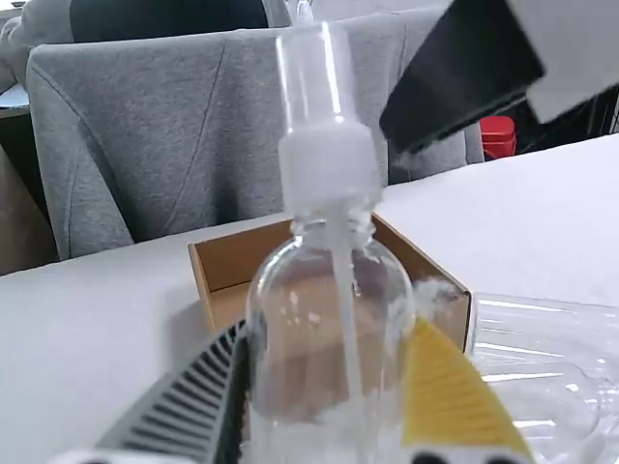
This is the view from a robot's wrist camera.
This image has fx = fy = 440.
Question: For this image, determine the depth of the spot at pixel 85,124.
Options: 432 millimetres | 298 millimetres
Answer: 432 millimetres

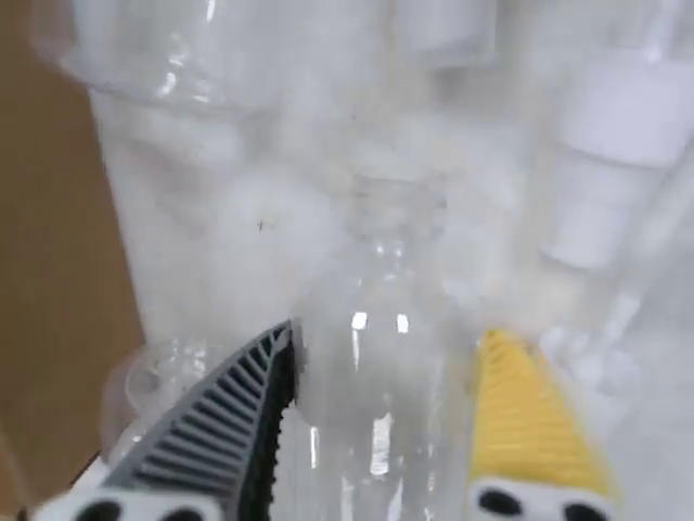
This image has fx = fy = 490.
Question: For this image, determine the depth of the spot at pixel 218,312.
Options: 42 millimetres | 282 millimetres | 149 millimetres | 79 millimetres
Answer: 149 millimetres

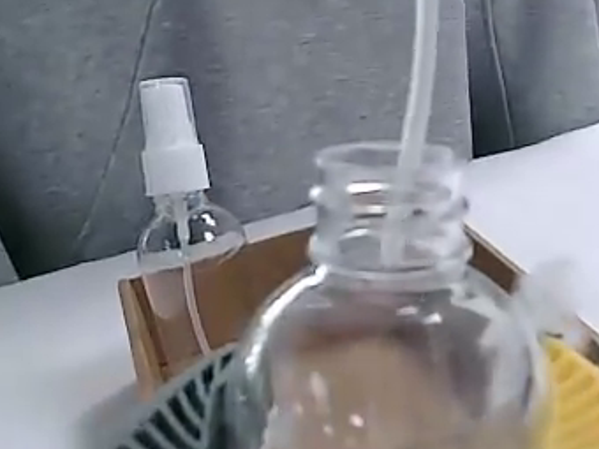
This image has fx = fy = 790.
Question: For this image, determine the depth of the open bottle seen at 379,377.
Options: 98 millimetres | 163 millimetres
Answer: 98 millimetres

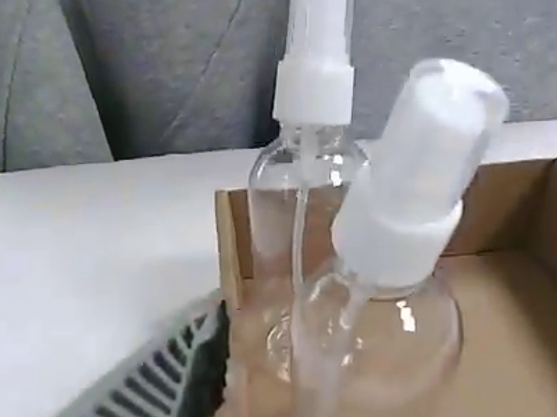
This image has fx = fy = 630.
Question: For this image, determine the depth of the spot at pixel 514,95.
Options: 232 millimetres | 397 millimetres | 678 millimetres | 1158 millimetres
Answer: 397 millimetres

